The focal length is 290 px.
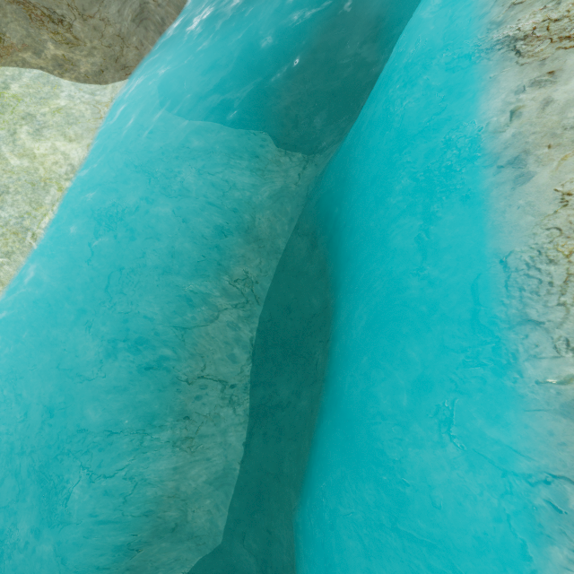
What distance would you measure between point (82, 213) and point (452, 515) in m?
13.0

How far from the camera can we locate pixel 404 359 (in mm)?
4531

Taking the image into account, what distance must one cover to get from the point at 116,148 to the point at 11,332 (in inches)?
299

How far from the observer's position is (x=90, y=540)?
328 inches

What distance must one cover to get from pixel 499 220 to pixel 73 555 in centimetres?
1305

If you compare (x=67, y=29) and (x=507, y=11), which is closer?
(x=507, y=11)

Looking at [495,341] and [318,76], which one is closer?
[495,341]

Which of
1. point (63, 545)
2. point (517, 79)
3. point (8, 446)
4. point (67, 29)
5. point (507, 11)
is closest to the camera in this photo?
point (517, 79)

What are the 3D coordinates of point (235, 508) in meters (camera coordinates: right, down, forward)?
(-1.79, 7.71, 9.97)

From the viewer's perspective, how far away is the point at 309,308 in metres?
11.0

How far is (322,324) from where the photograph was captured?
10.2 meters

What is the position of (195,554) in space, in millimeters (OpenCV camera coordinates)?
(-3213, 9357, 10031)

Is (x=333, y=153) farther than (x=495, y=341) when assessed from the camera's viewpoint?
Yes

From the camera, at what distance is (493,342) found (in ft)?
11.8

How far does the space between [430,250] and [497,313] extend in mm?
1409

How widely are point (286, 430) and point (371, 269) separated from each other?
22.7 ft

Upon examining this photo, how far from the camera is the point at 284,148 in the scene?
13.2m

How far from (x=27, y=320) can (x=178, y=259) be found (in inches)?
212

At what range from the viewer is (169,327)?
34.4 ft

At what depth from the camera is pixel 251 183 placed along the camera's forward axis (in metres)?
12.1

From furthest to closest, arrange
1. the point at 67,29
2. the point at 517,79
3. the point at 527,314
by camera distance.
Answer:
the point at 67,29 > the point at 517,79 > the point at 527,314

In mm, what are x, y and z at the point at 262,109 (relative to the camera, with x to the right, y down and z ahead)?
(-1179, -8467, 13719)

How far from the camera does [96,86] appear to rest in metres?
12.0
